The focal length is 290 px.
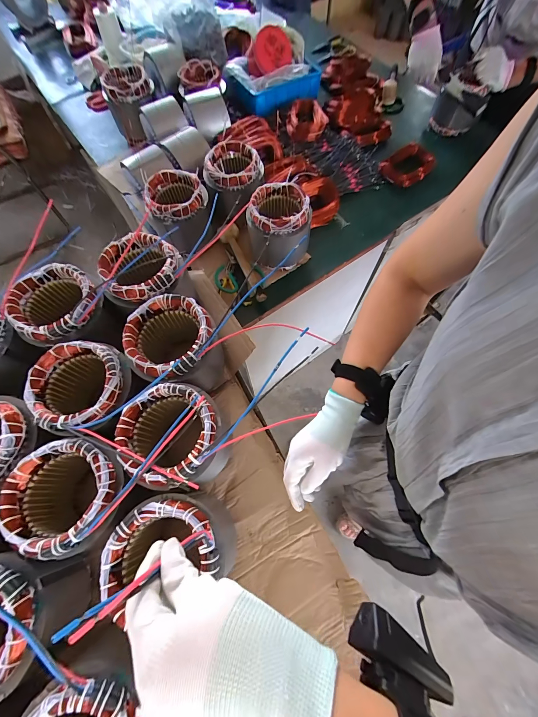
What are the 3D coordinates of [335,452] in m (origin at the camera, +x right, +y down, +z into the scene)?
(0.089, 0.127, 0.390)

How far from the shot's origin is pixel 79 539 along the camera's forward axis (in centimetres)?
36.4

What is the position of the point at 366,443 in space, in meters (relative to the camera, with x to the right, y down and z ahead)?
(0.142, 0.124, 0.423)

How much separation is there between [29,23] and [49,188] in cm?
91.2

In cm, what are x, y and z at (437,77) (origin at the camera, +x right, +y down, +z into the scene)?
(51.4, -85.9, 88.6)

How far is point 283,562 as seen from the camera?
1.568ft

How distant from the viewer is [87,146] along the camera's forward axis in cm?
109.1

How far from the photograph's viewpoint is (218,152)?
77.3 centimetres

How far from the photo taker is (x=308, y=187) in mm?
838

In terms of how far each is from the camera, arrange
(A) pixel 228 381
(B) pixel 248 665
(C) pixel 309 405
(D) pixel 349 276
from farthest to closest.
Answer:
(C) pixel 309 405 > (D) pixel 349 276 > (A) pixel 228 381 > (B) pixel 248 665

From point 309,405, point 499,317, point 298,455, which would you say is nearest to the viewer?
point 499,317

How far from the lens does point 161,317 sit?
516 mm

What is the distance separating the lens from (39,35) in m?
1.494

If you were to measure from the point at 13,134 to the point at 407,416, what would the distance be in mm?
2394

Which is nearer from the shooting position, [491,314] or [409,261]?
[491,314]

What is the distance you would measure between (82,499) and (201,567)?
0.307 m

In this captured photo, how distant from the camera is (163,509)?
371 mm

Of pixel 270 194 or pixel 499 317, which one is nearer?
pixel 499 317

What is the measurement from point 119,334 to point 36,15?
2044mm

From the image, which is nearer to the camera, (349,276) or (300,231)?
(300,231)

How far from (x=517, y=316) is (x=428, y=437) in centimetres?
14.2

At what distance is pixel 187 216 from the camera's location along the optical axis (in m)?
0.704

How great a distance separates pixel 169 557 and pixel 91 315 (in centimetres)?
44.5
